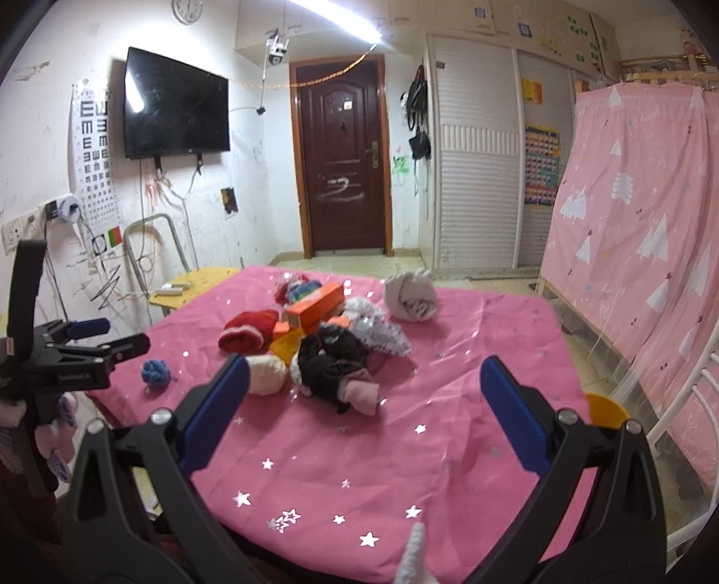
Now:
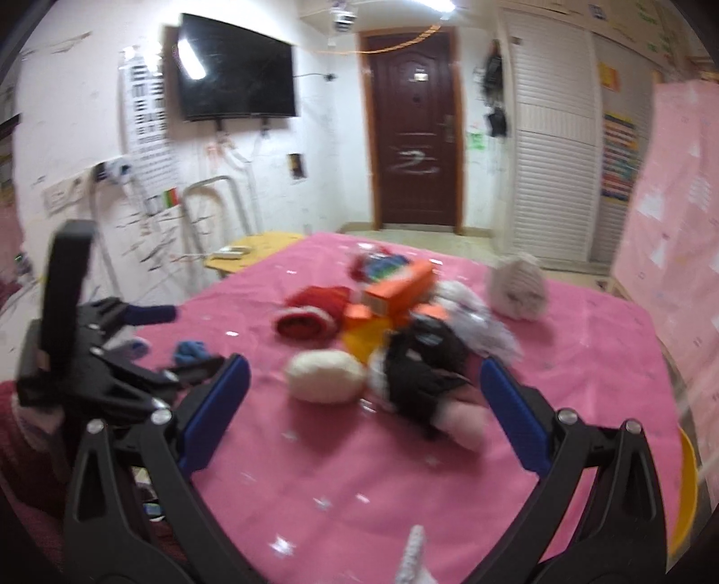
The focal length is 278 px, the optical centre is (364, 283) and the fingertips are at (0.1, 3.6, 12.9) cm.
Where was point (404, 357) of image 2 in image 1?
[316, 355]
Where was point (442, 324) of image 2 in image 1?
[344, 329]
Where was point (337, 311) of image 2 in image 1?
[267, 329]
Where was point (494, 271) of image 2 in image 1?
[386, 285]
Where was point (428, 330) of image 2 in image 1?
[328, 334]
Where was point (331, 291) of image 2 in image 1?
[263, 314]
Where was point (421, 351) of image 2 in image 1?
[325, 348]
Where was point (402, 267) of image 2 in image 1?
[314, 290]
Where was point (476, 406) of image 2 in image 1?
[369, 383]
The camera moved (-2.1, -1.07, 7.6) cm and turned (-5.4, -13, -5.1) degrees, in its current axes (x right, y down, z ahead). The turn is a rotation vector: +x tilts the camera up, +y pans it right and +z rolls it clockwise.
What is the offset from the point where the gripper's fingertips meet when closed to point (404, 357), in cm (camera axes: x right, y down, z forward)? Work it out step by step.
Same point in image 1: (316, 355)
Lens distortion: small
With the camera's turn undone = (316, 355) rotated by (5.4, 13, 5.1) degrees = (375, 325)
Shift in y = 325 - 357 = -32 px
Pixels from centre = 325 - 283 = 42 px
Depth = (focal length * move down - pixels from centre * move ahead) / shift = (278 * (-1.07) - 42 * 7.6) / (-32) = (-297.46 - 319.2) / (-32) = -616.66 / (-32) = 19.3 cm
Right of the camera ≈ 2.8 cm
Down from the camera ≈ 5.3 cm
Offset = (right, down, depth) - fingertips = (2.8, 5.3, 19.3) - (0.1, 3.6, 12.9) = (2.7, 1.7, 6.4) cm
Between the fingers? no
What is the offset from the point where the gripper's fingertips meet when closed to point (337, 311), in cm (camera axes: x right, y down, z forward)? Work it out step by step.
Same point in image 1: (267, 329)
Lens distortion: too large to triangulate
Estimated depth ≈ 26.8 cm
Right of the camera = (x - centre x) * depth / focal length = (337 - 364) * 26.8 / 278 = -2.6 cm
Down from the camera = (y - centre y) * depth / focal length = (311 - 283) * 26.8 / 278 = 2.7 cm
Offset = (right, down, depth) - fingertips = (-2.6, 2.7, 26.8) - (0.1, 3.6, 12.9) = (-2.7, -0.9, 13.9) cm
Between the fingers? no
